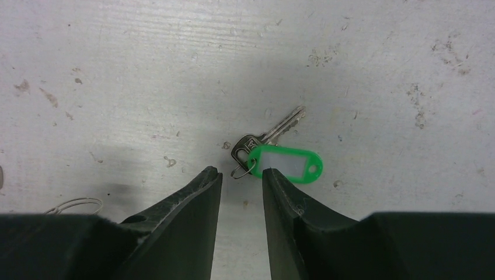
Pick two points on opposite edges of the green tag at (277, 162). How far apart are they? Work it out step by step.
Physical size ≈ 4.9 cm
Edge pixels: (248, 159), (322, 169)
Apparent size = √((322 − 248)² + (169 − 159)²) = 75 px
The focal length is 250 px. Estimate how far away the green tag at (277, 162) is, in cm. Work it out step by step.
Depth = focal length × physical size ÷ apparent size = 250 × 4.9 ÷ 75 = 16.3 cm
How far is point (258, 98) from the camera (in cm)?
15.2
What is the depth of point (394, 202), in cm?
17.3
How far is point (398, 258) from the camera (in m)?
0.031
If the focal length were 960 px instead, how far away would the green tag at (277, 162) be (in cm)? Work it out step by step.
Depth = focal length × physical size ÷ apparent size = 960 × 4.9 ÷ 75 = 62.7 cm
